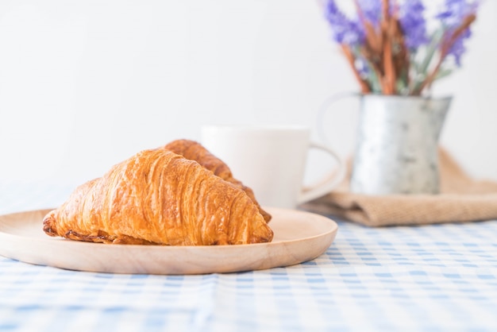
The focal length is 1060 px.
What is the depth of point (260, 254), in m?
0.69
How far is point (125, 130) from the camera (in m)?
1.20
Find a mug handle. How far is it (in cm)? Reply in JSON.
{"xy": [325, 183], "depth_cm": 97.9}
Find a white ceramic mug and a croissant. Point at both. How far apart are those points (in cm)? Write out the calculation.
White ceramic mug: pixel (270, 161), depth ≈ 89.3 cm
Croissant: pixel (159, 206), depth ≈ 69.4 cm
Offset across the image ≈ 8.2 cm
Depth offset = 89.3 − 69.4 = 19.9 cm
Total distance = √(offset across the image² + depth offset²) = √(8.2² + 19.9²) = 21.5 cm
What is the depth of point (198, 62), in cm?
119.1
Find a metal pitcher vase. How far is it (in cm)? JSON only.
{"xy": [398, 144], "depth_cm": 98.6}
